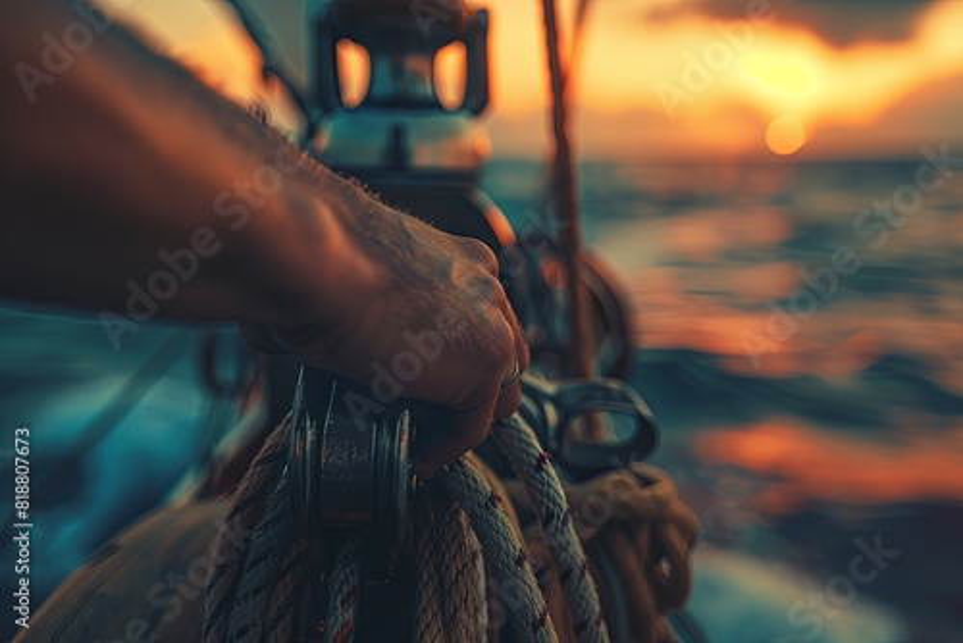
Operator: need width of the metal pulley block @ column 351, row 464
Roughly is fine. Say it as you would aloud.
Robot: Five centimetres.
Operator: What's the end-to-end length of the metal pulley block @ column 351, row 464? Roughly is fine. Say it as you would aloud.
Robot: Ten centimetres.
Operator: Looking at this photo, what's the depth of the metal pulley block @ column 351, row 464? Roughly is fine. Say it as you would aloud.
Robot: Sixty-eight centimetres.
